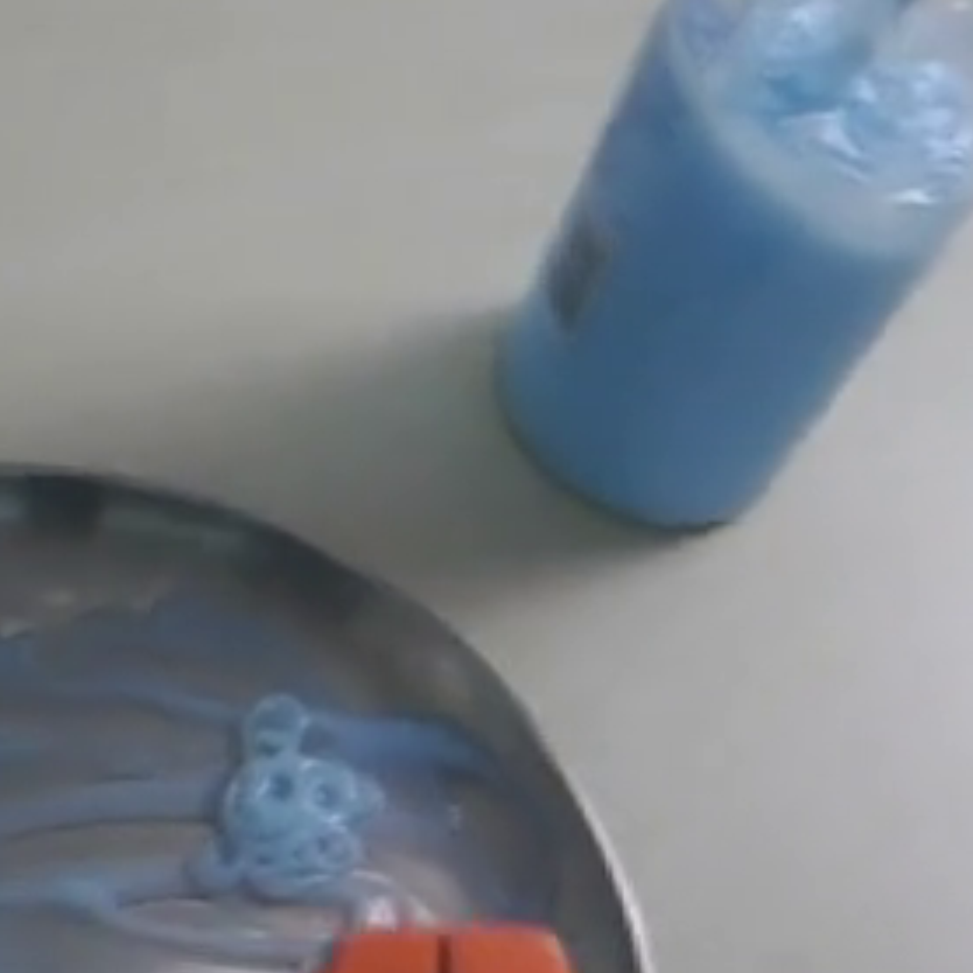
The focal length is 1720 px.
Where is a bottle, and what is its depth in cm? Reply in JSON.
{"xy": [876, 15], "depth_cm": 33.4}
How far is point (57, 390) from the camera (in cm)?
43.1
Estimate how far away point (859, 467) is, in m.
0.484
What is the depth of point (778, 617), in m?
0.447
